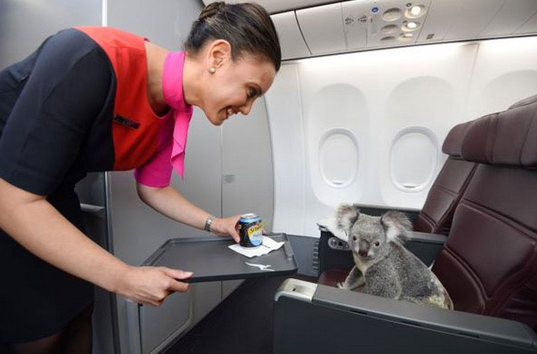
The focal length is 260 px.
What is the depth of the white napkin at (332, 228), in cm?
149.1
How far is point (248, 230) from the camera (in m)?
0.917
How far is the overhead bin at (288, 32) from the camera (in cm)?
179.0
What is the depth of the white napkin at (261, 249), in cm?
90.2
